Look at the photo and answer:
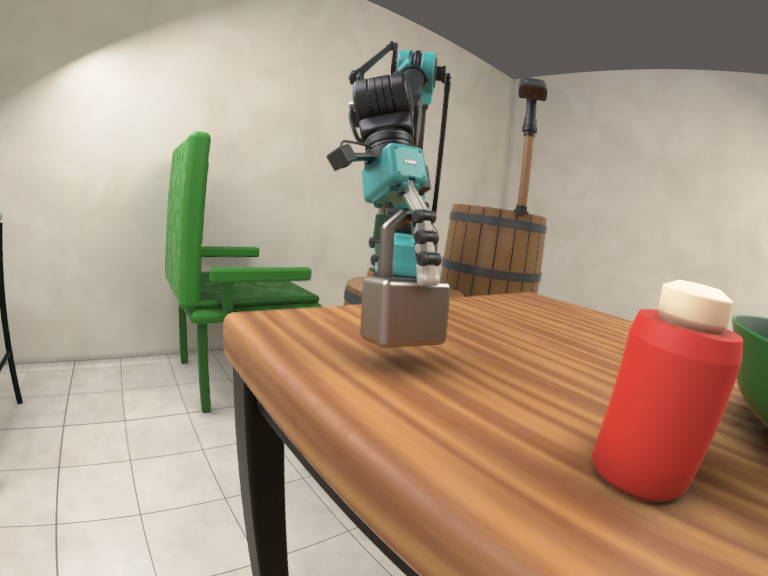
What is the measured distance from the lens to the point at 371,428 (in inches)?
11.92

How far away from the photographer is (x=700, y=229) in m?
2.226

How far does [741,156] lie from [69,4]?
4533 mm

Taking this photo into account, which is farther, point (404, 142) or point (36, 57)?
point (36, 57)

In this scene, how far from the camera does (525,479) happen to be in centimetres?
24.5

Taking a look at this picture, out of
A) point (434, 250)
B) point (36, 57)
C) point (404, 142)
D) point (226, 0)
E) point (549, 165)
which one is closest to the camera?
point (434, 250)

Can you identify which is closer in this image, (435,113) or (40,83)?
(40,83)

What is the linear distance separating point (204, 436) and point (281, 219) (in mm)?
1447

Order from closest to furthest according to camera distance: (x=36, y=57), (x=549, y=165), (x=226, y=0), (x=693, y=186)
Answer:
1. (x=36, y=57)
2. (x=226, y=0)
3. (x=693, y=186)
4. (x=549, y=165)

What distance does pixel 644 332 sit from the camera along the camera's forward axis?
8.77 inches

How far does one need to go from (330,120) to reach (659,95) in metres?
2.713

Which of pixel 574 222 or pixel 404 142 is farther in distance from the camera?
pixel 574 222

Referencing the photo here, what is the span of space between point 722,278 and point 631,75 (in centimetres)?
187.6

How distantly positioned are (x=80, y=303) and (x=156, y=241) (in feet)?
1.925

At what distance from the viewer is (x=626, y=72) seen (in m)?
2.535

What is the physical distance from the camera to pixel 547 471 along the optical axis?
0.834 feet

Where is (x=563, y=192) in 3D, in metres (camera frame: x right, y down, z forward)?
(1.656, -0.881, 3.198)

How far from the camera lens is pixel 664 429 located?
0.650ft

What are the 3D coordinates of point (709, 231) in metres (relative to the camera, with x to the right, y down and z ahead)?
(2.491, -0.432, 2.167)

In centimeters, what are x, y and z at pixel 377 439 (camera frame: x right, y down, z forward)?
(-0.5, 12.0, 28.7)

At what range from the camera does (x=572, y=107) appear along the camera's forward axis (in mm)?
3019

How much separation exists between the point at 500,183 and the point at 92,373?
376.9 cm

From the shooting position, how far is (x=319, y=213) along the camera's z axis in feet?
8.316
